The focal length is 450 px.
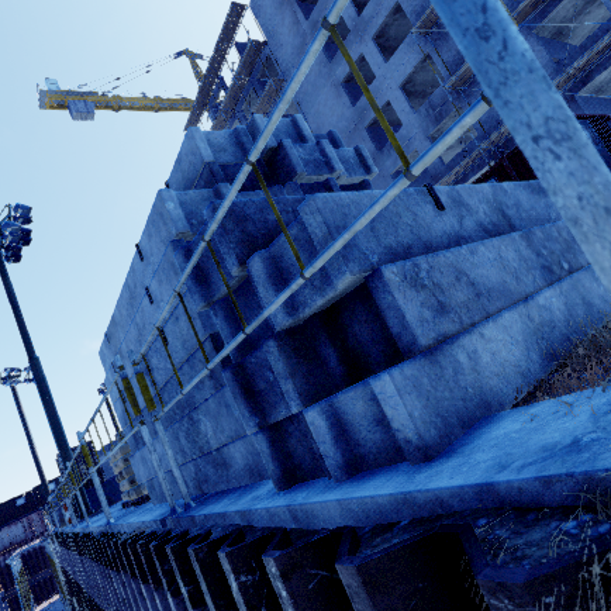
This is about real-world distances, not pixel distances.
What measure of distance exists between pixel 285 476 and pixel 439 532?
146cm

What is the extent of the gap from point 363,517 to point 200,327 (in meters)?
2.14

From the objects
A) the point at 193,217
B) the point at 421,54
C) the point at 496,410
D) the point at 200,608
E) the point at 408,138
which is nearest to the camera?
the point at 496,410

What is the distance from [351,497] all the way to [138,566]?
123 inches

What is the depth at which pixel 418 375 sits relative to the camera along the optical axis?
1.68 metres

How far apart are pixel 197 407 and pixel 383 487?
2.60 metres

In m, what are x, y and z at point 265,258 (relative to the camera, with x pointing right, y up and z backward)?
(-0.18, 0.23, -2.16)

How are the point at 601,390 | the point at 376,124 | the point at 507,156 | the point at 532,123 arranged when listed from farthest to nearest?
1. the point at 376,124
2. the point at 507,156
3. the point at 601,390
4. the point at 532,123

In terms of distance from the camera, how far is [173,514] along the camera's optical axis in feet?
12.5

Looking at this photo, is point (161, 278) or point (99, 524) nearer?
point (161, 278)

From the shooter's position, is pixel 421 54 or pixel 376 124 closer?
pixel 421 54

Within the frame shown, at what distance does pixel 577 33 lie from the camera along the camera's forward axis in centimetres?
2422

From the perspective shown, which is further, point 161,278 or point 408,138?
point 408,138

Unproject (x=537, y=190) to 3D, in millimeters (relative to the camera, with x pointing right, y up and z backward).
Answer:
(1757, 872, -3249)

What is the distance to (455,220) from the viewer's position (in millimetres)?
2365

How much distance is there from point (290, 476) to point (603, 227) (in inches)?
90.7

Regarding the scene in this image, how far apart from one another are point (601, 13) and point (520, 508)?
3217cm

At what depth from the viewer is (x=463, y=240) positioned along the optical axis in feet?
7.64

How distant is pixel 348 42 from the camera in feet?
101

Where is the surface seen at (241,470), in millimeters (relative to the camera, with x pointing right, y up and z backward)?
(-469, -1236, -3489)

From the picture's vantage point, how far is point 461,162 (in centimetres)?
2443

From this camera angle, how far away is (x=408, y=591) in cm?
109

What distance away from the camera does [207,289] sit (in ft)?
8.67
